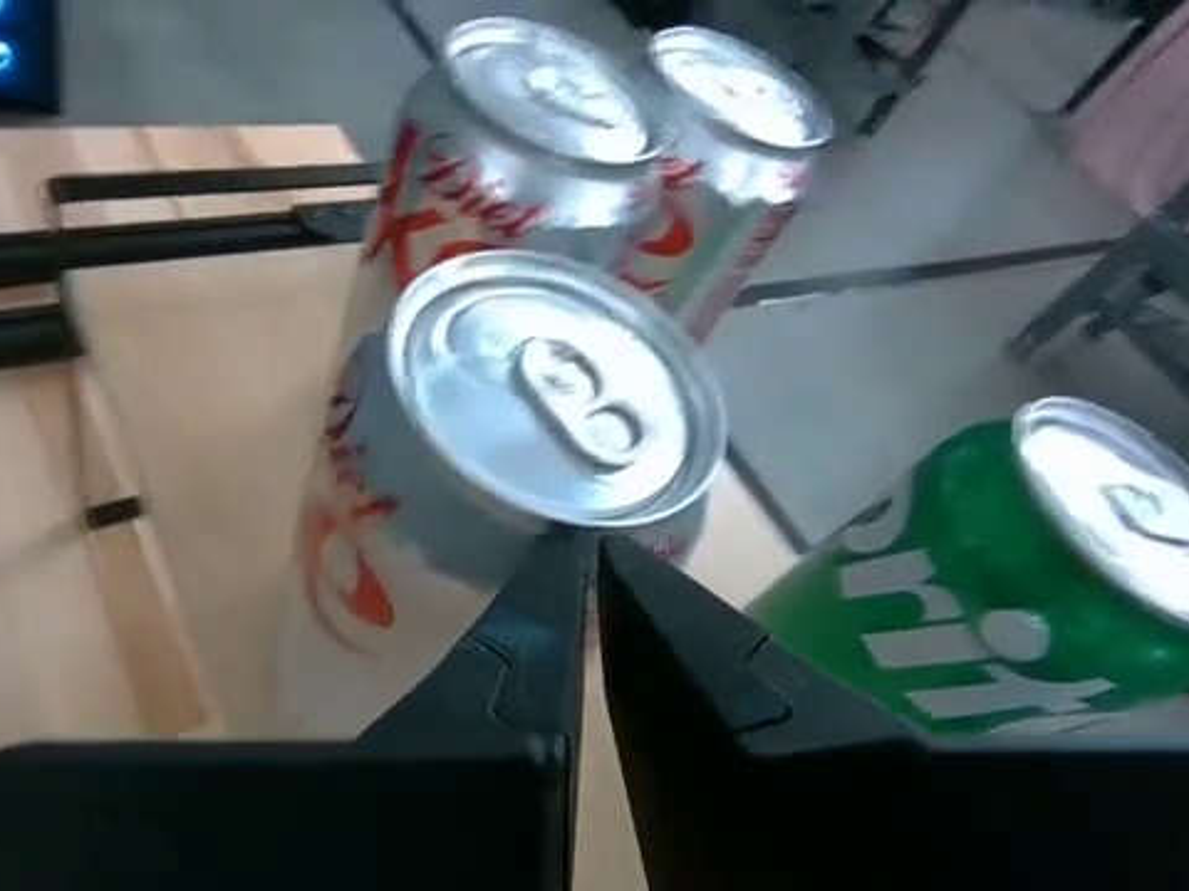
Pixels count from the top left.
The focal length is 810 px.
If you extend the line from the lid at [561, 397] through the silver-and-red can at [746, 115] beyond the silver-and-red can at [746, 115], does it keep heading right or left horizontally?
right

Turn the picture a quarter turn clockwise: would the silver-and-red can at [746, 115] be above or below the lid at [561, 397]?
below

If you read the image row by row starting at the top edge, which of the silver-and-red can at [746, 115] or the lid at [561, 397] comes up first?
the silver-and-red can

